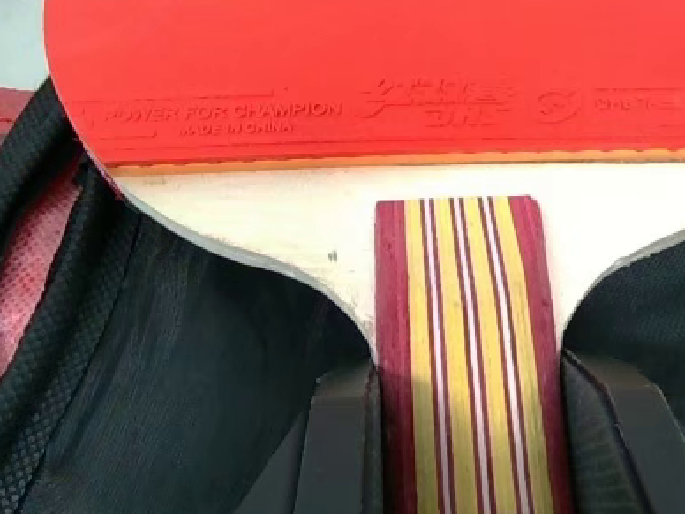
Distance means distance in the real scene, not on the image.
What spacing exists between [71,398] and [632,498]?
0.307 feet

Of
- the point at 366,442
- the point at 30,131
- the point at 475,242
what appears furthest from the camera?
the point at 30,131

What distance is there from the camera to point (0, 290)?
0.129 m

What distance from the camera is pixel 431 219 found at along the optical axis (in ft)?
0.334

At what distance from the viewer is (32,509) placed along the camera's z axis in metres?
0.112

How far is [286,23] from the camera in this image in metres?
0.116

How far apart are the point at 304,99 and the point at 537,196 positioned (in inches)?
1.56

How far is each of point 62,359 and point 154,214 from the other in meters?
0.033

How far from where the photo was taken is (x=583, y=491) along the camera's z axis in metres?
0.076

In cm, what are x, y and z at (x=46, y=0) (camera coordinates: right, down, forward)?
(-4.7, -4.1, 12.0)

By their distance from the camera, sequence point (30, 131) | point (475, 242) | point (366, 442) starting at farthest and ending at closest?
point (30, 131) > point (475, 242) > point (366, 442)

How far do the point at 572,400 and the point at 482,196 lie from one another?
3.5cm

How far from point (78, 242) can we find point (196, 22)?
44 millimetres

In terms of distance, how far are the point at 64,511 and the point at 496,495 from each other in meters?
0.072

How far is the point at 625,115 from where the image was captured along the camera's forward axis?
11.0 cm

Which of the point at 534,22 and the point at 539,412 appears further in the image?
the point at 534,22

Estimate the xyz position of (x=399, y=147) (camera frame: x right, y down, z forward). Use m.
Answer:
(0.009, -0.017, 0.110)

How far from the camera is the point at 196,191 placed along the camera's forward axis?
0.361ft

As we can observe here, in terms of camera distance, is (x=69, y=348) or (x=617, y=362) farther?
(x=69, y=348)

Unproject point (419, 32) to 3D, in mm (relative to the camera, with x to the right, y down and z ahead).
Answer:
(13, -36, 116)

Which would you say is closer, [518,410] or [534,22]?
[518,410]

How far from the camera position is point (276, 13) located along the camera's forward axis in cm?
11.7

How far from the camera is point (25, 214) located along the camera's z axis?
0.135 m
